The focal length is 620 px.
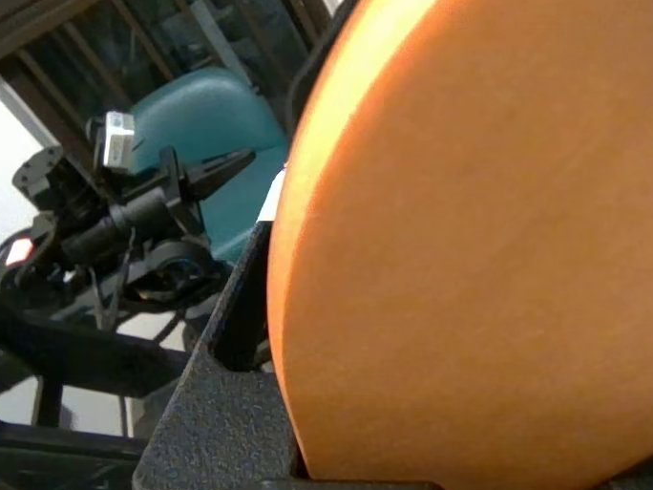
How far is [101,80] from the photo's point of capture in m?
1.467

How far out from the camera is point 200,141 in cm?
150.9

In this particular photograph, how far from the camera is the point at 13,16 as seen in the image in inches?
53.00

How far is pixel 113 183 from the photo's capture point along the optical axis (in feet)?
1.985

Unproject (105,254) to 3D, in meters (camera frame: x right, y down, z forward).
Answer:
(-0.218, 0.009, 0.621)

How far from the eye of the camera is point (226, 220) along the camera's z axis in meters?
1.399

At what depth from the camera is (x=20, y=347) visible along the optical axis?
35.5cm

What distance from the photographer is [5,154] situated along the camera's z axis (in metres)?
1.353

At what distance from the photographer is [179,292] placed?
2.122 feet

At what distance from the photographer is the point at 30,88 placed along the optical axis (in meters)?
1.403
